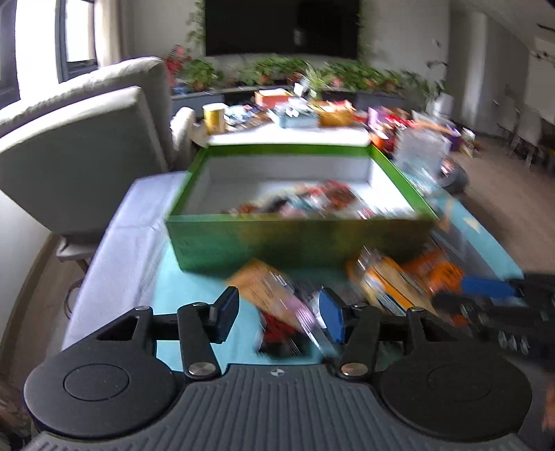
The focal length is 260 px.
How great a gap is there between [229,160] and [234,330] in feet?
0.92

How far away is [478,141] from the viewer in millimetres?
2776

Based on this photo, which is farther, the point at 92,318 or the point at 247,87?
the point at 247,87

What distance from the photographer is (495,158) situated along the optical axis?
2.36m

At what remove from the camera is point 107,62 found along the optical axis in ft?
4.77

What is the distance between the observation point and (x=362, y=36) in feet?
6.94

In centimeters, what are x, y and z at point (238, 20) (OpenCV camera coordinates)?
(-37.0, -199.0, 181.1)

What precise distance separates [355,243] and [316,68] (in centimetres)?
270.0

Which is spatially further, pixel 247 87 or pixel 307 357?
pixel 247 87

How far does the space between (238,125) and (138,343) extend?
3.469 ft

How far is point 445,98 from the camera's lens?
95.76 inches

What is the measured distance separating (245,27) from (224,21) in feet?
0.68

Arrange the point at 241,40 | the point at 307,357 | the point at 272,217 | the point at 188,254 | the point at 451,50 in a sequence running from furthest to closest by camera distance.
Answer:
1. the point at 451,50
2. the point at 241,40
3. the point at 188,254
4. the point at 272,217
5. the point at 307,357

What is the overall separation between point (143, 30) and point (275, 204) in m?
2.62

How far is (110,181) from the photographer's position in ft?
1.93

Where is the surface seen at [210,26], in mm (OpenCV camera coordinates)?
(-627, -1926, 1796)

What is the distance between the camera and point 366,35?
6.912ft

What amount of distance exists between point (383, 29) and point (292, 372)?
328.3cm

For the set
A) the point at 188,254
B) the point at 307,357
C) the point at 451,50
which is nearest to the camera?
the point at 307,357

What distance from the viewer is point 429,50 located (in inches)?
89.81

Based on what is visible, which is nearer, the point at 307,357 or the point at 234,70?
the point at 307,357

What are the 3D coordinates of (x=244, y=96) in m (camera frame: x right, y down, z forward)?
(-0.309, -1.262, 2.167)

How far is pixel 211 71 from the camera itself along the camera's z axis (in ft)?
6.46
